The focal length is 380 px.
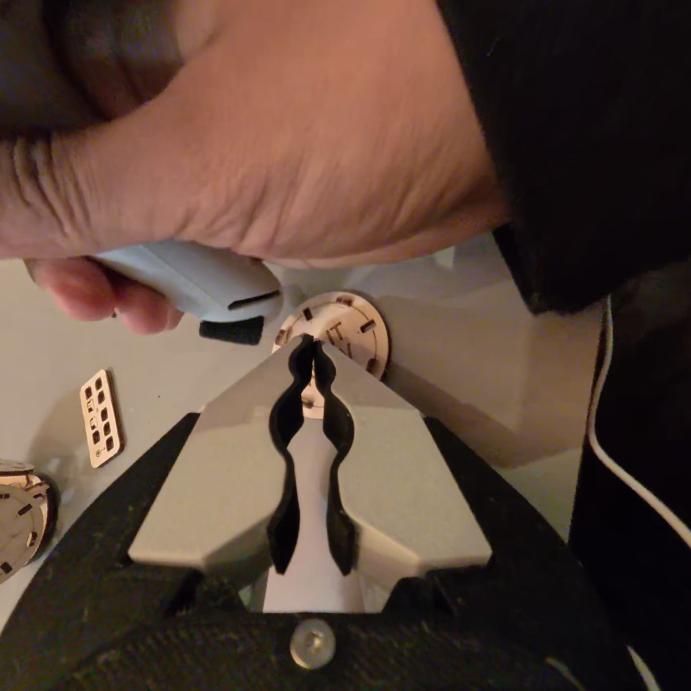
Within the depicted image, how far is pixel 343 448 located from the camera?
0.324 ft

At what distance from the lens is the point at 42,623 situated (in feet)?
0.158

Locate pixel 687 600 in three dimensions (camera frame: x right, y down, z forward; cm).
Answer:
(8.1, 6.1, 8.9)

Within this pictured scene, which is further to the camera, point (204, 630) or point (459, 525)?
point (459, 525)

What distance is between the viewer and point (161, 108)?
0.216 ft

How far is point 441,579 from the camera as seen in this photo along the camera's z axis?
0.194 feet

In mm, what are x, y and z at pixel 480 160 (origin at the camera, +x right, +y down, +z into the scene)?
(22, -30, 69)

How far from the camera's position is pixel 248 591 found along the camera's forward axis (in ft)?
0.212

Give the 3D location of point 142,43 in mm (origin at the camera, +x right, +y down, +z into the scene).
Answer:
(-36, -52, 70)

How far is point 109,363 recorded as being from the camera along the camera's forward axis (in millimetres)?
216

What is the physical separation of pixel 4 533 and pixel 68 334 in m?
0.126

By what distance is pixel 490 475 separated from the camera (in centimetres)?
8.0

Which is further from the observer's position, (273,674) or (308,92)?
(308,92)

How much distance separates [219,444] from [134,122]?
63 millimetres

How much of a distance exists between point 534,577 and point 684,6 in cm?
7.7

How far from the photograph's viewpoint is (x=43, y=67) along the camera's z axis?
0.069m

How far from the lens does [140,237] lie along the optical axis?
0.075 meters

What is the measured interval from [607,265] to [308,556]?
0.126 m

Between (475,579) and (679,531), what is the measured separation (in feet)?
0.231

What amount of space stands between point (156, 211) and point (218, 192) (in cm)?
1.3
